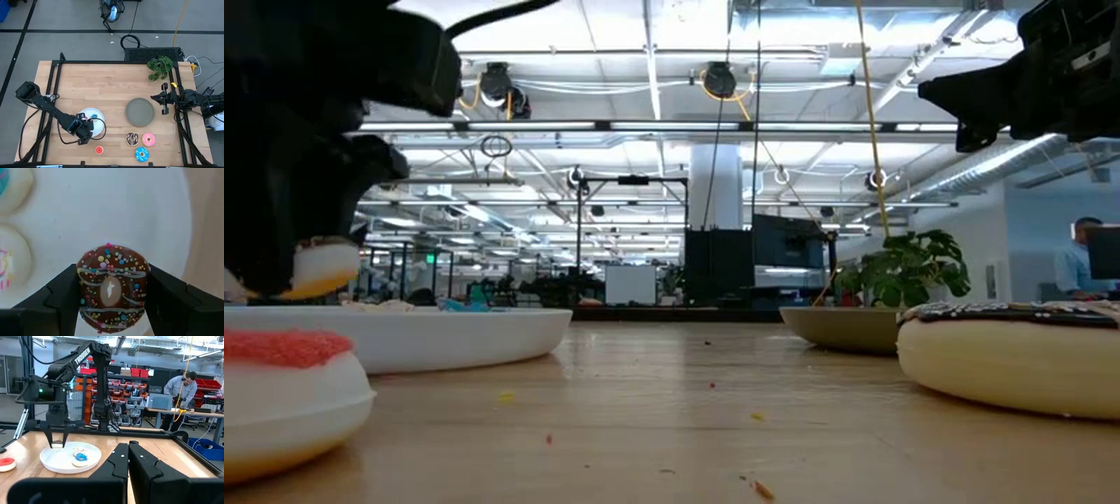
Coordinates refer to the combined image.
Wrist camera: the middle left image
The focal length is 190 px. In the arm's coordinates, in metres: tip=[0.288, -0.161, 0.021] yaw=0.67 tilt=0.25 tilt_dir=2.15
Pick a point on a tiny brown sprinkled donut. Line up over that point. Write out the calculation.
Tiny brown sprinkled donut: pixel (110, 283)
Spot straight below the gripper: (108, 267)
Gap right in the image: about -0.001 m
Gap up in the image: about -0.001 m
Image right, in the arm's axes = (cos(yaw), sin(yaw)) = (cos(0.67), sin(0.67)) = (0.784, 0.621)
Image up, in the arm's axes = (-sin(yaw), cos(yaw)) = (-0.621, 0.784)
Move = gap right * image right + gap up * image up = -0.001 * (0.784, 0.621) + (-0.001) * (-0.621, 0.784) = (0.000, -0.001) m
New position = tip + move = (0.288, -0.161) + (0.000, -0.001) = (0.288, -0.162) m
Distance to move = sqrt(0.000^2 + (-0.001)^2) = 0.001 m
Lined up before moving (within 0.02 m)? 0.001 < 0.02, so yes
